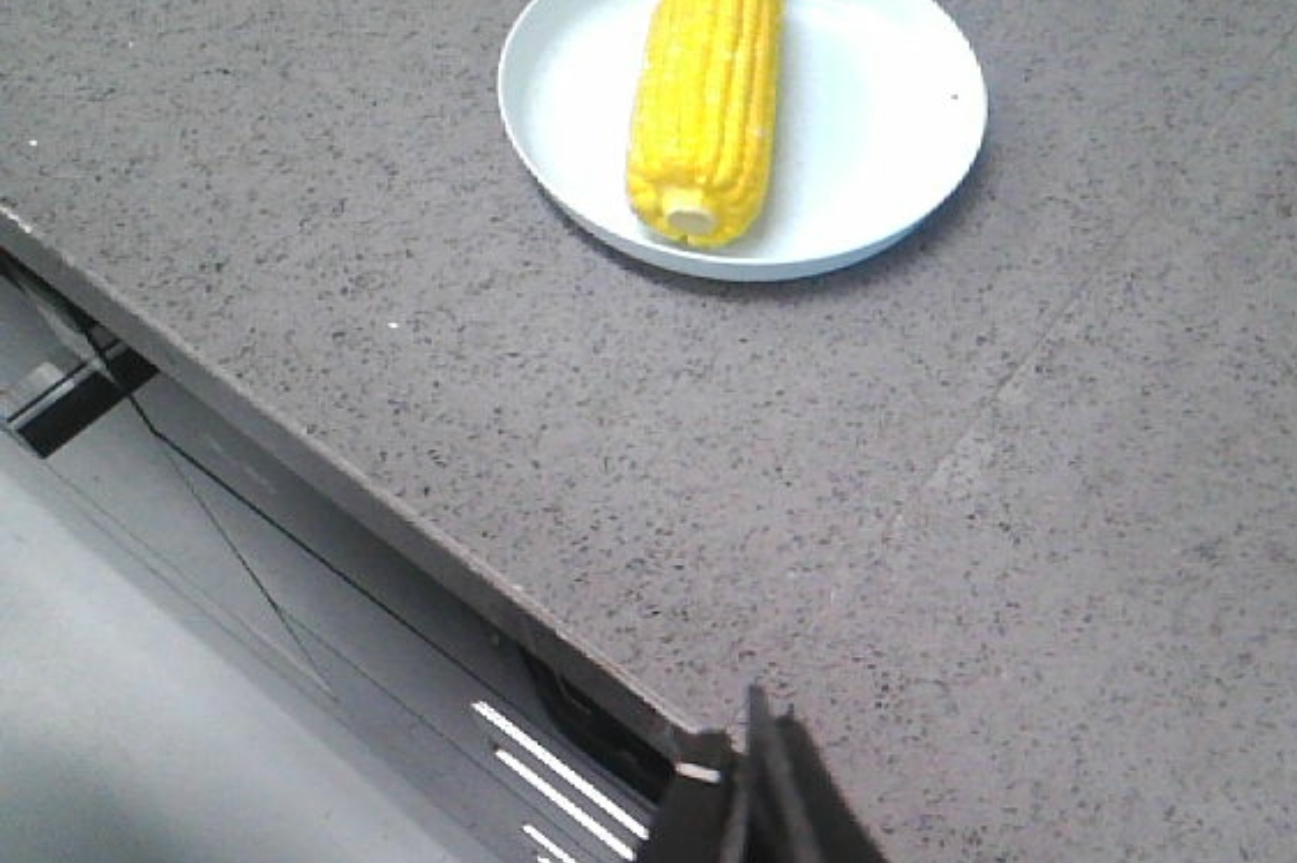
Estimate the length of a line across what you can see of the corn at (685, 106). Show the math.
Real size ~ 4.7 cm
Edge pixels: (635, 101), (773, 115)
Size in the image = sqrt((773 - 635)**2 + (115 - 101)**2) = 139 px
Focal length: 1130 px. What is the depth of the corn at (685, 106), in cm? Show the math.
Depth = focal length * real size / size in the image = 1130 * 4.7 / 139 = 38.2 cm
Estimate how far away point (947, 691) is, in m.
0.33
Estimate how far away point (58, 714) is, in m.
1.18
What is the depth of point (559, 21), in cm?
45.2
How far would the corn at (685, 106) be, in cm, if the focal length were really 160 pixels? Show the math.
Depth = focal length * real size / size in the image = 160 * 4.7 / 139 = 5.4 cm
